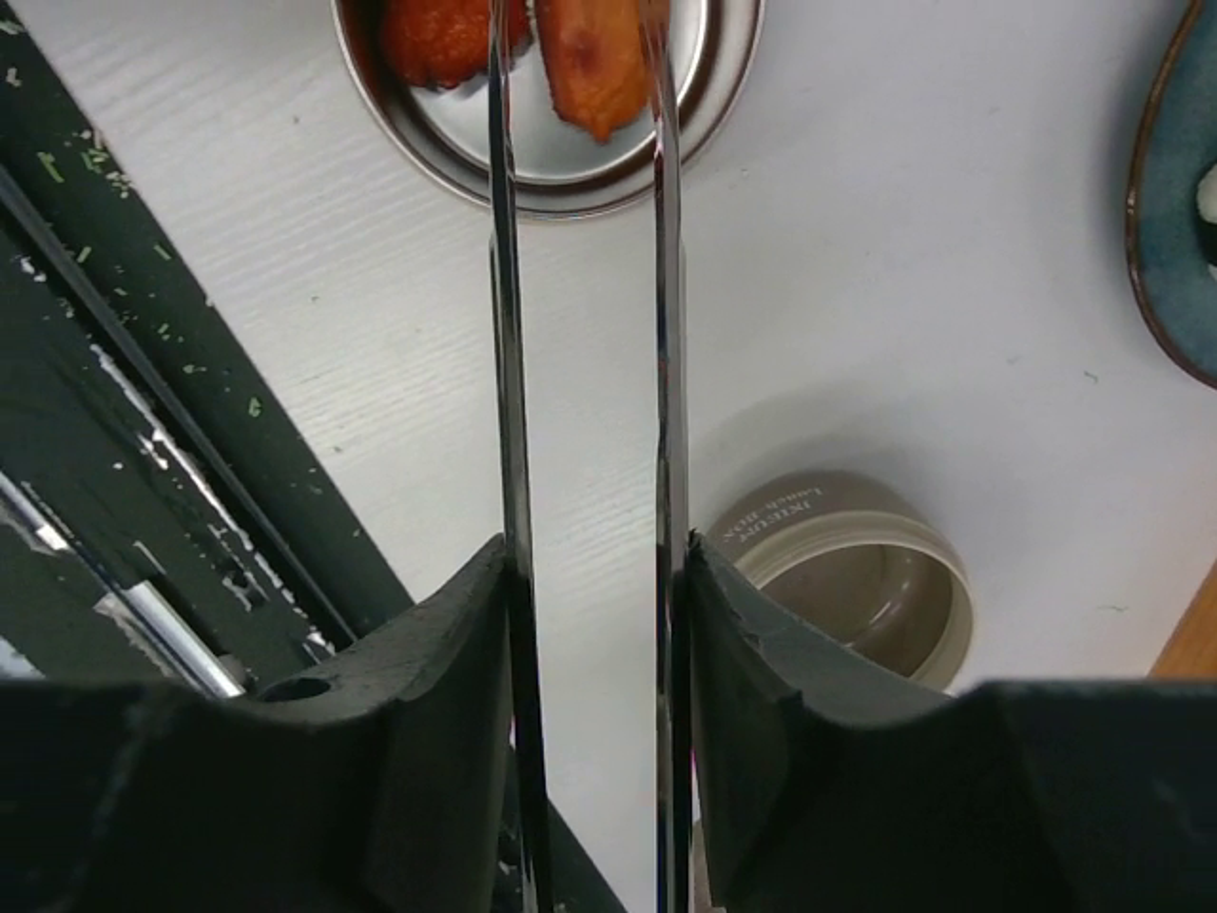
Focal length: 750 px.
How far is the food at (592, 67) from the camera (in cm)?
21.6
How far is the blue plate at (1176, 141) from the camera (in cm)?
26.2
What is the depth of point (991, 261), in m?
0.283
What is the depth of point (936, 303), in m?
0.289
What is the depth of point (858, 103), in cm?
25.3
